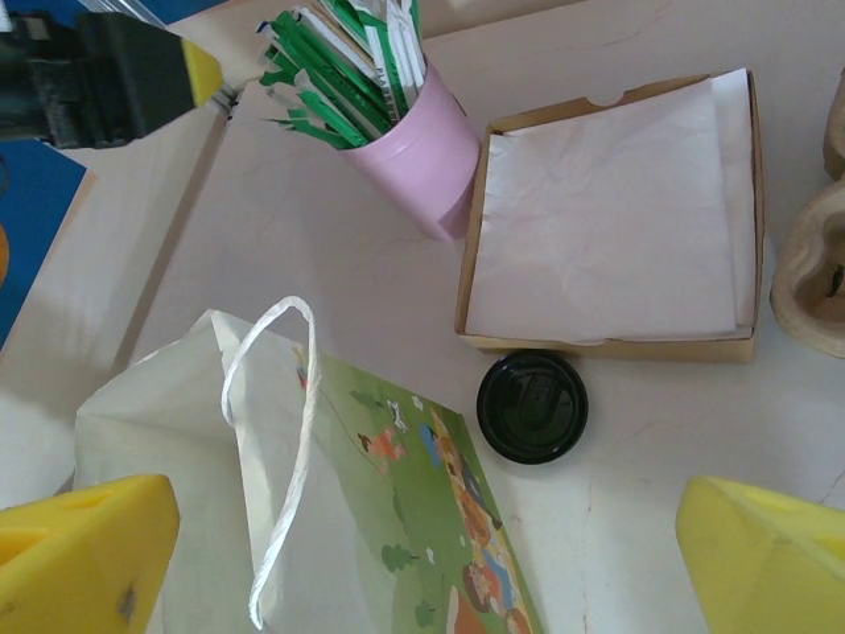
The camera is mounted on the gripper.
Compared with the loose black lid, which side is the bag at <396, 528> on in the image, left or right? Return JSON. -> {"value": "left"}
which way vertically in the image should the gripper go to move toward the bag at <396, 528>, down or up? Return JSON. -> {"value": "down"}
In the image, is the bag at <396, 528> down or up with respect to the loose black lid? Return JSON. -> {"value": "down"}
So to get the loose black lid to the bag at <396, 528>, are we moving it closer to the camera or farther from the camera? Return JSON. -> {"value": "closer"}
